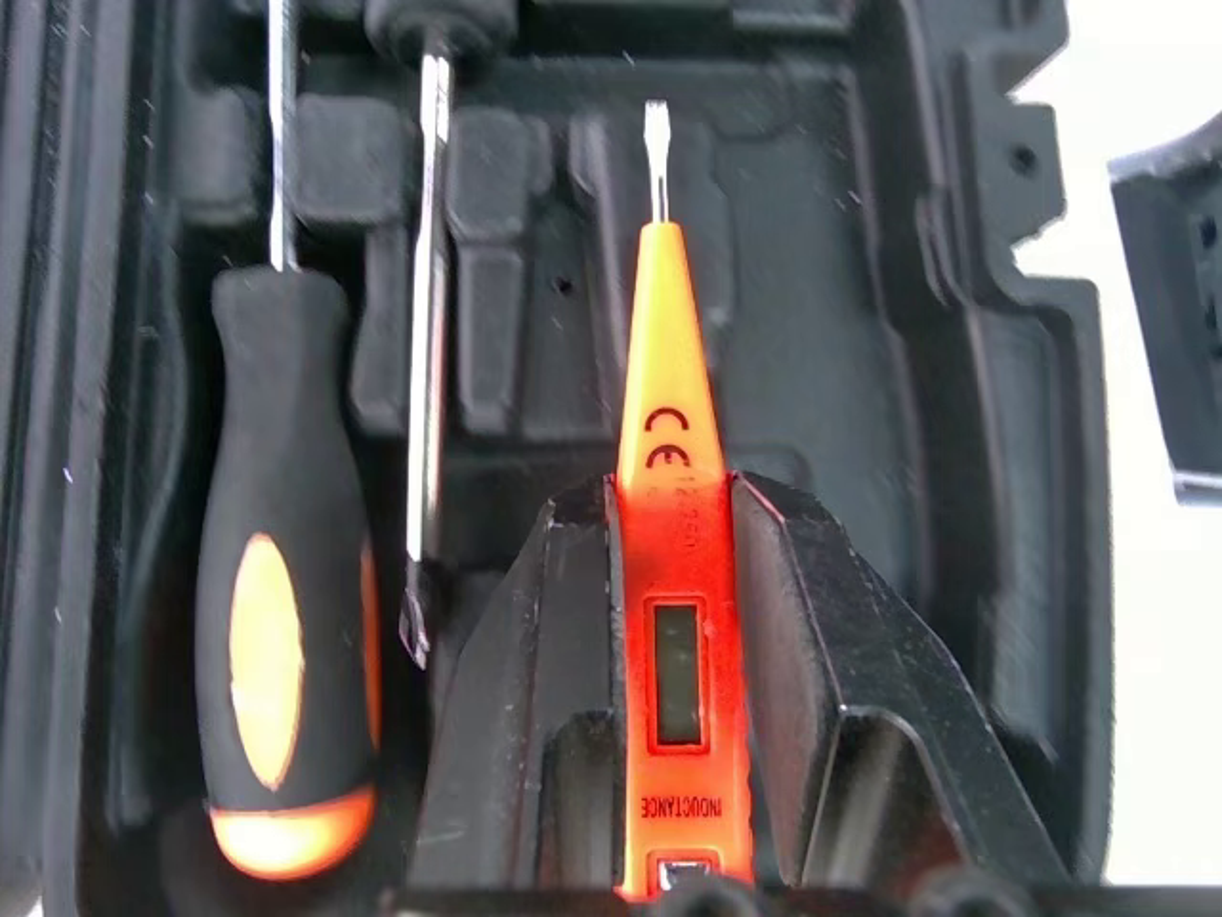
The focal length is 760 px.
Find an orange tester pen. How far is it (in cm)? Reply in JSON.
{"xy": [663, 556], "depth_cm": 9.3}
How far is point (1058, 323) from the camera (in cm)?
11.1
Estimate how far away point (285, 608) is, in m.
0.10
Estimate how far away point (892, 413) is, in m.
0.13
